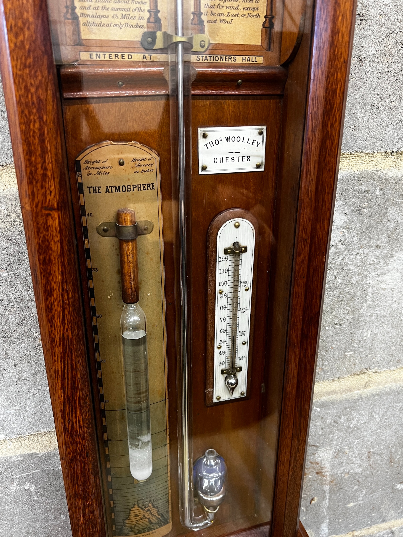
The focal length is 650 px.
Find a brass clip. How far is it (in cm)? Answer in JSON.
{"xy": [170, 39], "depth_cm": 46.4}
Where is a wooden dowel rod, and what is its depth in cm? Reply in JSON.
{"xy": [128, 258], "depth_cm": 48.8}
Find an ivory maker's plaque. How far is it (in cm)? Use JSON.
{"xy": [231, 149], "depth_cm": 50.5}
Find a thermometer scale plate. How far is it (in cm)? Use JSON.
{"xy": [230, 305], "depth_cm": 54.1}
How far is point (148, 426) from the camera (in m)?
0.54
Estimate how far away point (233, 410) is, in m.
0.58
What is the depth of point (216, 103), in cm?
49.4
